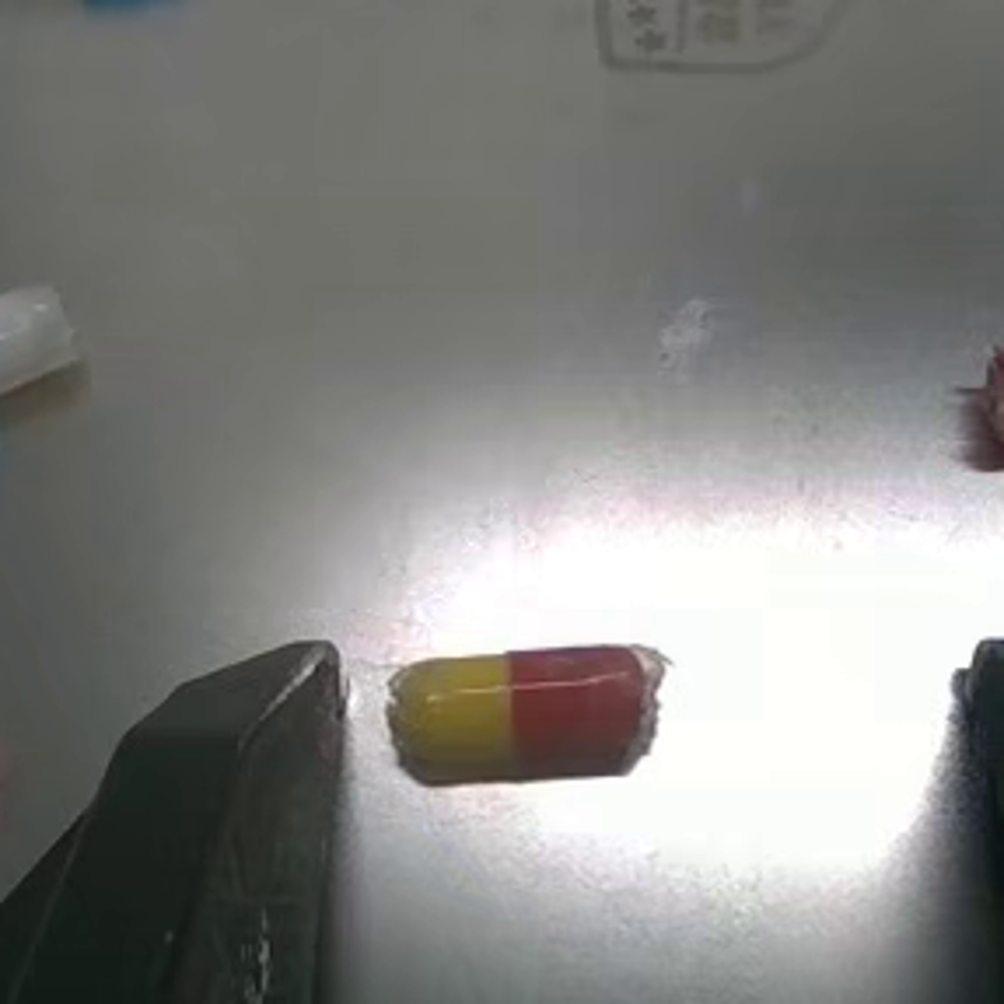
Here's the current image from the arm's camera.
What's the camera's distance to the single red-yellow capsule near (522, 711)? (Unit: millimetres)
Around 100 mm.
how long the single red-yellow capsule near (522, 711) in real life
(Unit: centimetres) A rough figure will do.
Around 2 cm, longest side.
